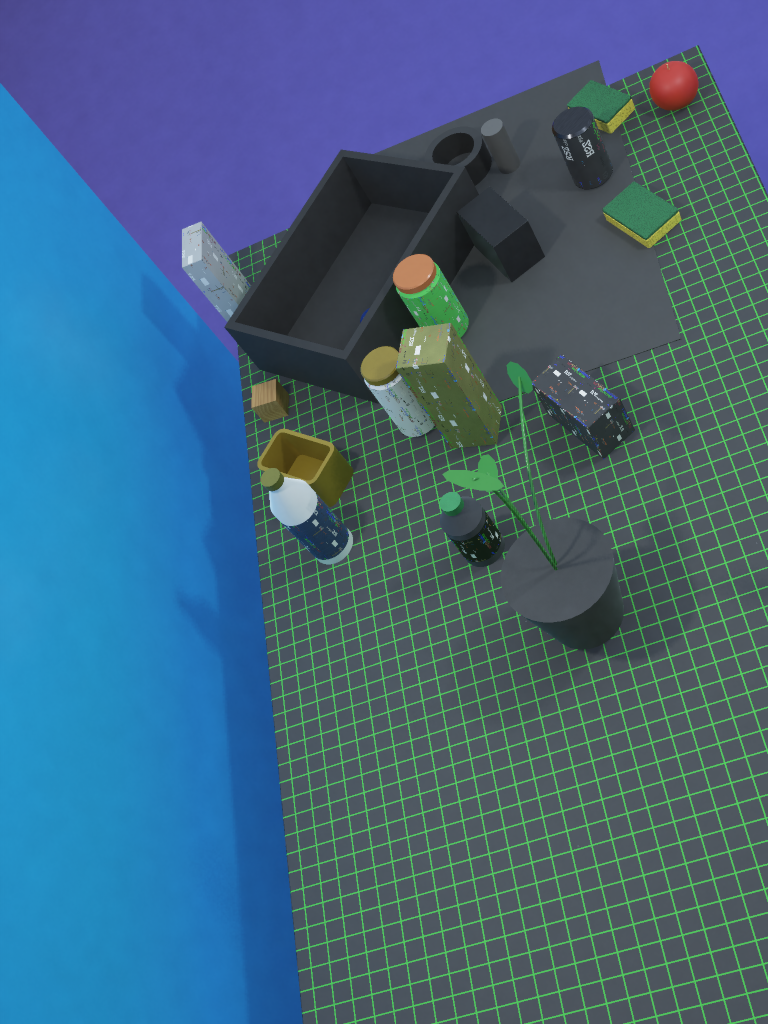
(1) How far is the sponge at 604,105 from where the picture was taken in m?
Solution: 2.11 metres
(2) Camera-to-can at 582,147 range in m?
Solution: 2.00 metres
(3) What distance is the box at 449,385 from the camera at in m?
Solution: 1.78 metres
(4) Which has the lower depth value, the point at 219,347 or the point at 355,320?
Solution: the point at 355,320
